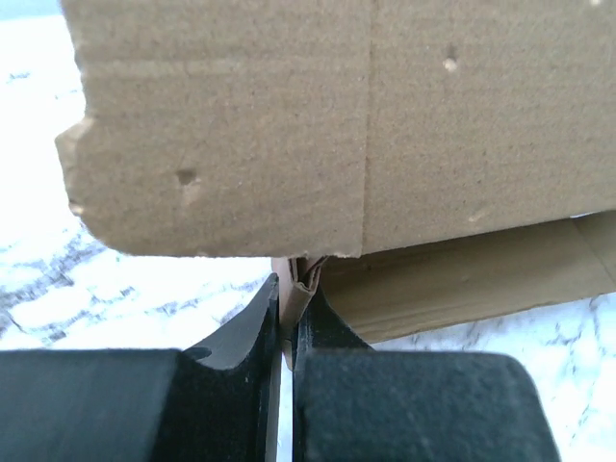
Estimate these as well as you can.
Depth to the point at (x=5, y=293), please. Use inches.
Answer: ~8.6 inches
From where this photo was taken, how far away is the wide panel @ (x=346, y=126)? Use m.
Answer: ~0.065 meters
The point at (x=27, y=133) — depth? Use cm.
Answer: ~30.3 centimeters
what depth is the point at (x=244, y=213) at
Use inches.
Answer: ~2.6 inches
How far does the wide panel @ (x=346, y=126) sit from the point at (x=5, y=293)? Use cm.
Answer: ~24.7 centimeters
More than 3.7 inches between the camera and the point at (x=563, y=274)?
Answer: Yes
